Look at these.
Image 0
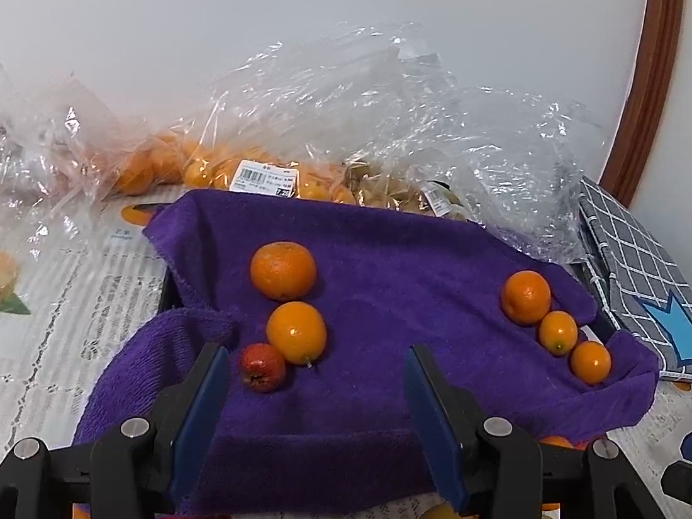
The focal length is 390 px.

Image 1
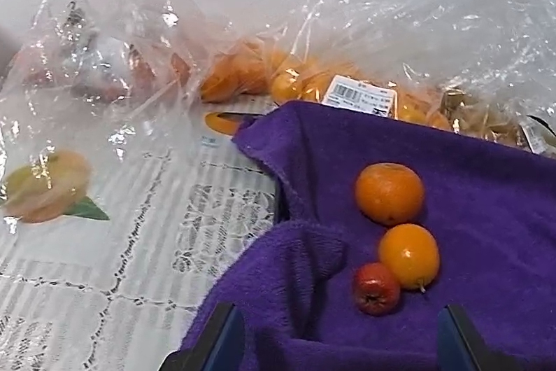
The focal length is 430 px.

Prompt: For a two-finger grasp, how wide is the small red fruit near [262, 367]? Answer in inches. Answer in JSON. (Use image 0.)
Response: {"answer_in": 0.9}

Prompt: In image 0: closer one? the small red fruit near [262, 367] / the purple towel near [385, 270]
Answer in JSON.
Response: {"answer": "small red fruit"}

